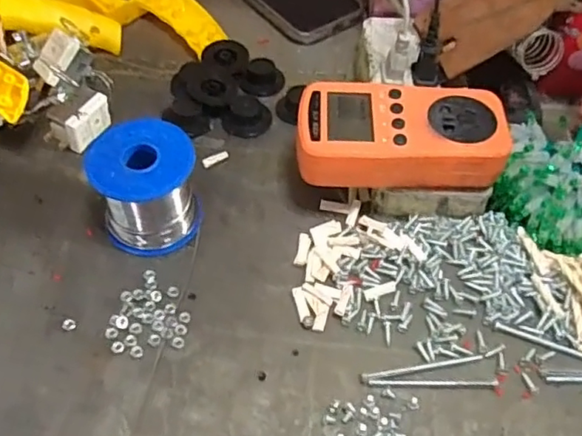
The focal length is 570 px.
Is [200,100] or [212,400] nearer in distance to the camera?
[212,400]

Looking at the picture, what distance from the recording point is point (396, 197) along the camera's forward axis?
0.376 metres

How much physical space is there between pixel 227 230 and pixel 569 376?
22.2cm

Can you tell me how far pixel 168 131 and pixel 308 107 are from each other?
89 millimetres

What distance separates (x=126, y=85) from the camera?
45.8 centimetres

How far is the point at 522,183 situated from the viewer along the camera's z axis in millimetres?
370

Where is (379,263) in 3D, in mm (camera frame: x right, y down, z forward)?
(57, 29, 366)

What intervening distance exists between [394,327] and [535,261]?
0.104m

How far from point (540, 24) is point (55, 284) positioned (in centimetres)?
36.0

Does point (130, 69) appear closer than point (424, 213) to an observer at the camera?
No

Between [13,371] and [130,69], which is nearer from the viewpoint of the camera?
[13,371]

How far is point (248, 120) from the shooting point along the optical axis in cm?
43.4

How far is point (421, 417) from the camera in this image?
0.312m

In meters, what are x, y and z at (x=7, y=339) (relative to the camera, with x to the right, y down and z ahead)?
(-0.163, 0.070, 0.325)

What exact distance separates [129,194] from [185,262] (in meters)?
0.062

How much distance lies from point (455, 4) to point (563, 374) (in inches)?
10.71

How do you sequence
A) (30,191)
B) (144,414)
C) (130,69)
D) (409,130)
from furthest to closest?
(130,69) > (30,191) > (409,130) > (144,414)

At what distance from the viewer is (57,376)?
315 mm

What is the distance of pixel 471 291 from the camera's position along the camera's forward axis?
0.357 meters

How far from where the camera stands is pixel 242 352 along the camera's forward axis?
12.92 inches

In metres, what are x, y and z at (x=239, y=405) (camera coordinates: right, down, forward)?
(-0.028, 0.102, 0.310)

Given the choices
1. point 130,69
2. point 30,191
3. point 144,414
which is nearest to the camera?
point 144,414

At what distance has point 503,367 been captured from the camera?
33.0cm
